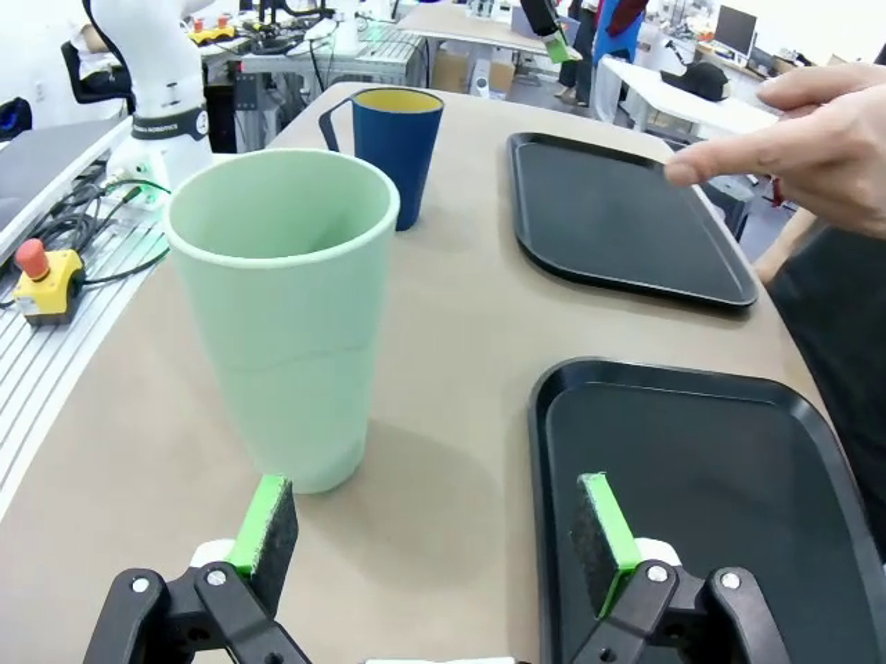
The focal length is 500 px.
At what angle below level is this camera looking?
Approximately 43°.
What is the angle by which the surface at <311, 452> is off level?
Approximately 86°.
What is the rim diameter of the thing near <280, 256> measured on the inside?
Approximately 8 cm.
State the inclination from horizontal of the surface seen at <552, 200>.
Approximately 0°.
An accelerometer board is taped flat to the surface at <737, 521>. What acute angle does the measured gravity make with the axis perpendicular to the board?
Approximately 0°.
